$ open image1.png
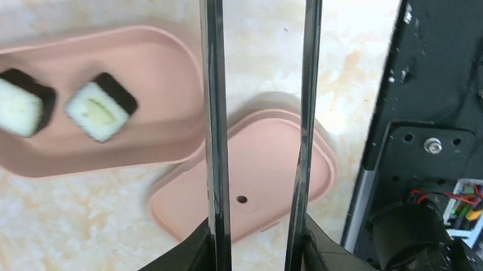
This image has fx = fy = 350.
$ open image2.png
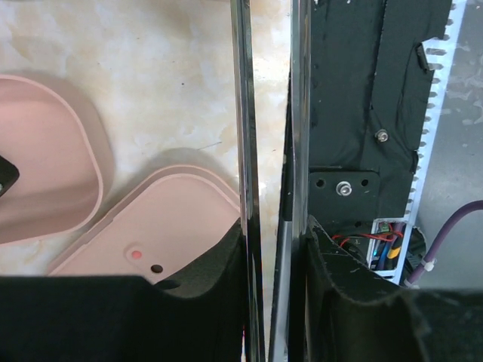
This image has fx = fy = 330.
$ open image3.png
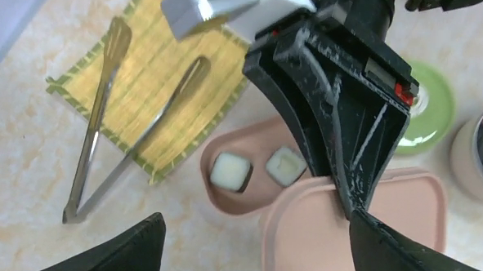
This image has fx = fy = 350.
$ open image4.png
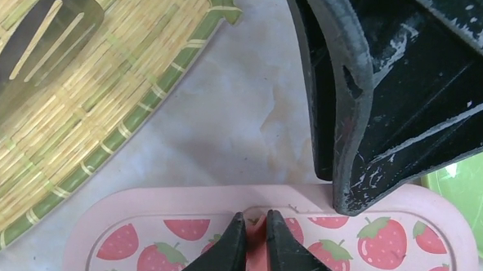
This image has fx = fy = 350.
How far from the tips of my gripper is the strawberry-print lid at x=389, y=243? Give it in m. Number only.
0.060

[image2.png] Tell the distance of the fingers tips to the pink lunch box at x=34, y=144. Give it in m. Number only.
0.193

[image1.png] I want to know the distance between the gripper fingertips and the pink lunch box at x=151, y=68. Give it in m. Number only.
0.184

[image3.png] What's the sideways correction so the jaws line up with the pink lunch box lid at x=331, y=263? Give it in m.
0.047 right

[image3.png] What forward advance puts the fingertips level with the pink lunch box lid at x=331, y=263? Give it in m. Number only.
0.021

